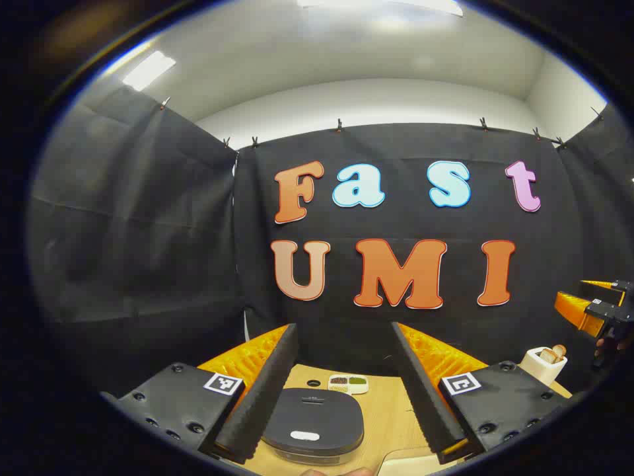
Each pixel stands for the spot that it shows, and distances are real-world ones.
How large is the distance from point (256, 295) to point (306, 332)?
0.36 m

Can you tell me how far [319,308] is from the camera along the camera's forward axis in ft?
2.93

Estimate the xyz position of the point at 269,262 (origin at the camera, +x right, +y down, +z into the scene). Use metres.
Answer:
(-0.253, 0.148, 1.094)

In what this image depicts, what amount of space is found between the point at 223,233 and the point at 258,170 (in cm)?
46.0

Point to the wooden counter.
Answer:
(389, 423)

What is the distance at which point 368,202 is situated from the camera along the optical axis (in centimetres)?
85.2

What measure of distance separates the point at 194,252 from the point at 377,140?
104.8cm

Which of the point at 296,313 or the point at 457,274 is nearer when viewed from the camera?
the point at 457,274

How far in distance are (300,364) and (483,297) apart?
87.2 cm

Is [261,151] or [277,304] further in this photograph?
[261,151]

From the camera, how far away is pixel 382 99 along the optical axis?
1224mm

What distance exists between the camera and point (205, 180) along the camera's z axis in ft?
3.17

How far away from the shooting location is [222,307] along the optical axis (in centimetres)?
93.2

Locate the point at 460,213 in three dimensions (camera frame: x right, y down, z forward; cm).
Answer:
(55.1, -11.0, 67.4)

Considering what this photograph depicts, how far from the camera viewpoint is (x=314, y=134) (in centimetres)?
106.7

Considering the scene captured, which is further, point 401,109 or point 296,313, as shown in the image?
point 401,109

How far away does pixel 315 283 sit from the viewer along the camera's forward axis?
91.4 cm

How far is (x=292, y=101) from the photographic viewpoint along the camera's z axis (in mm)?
1471
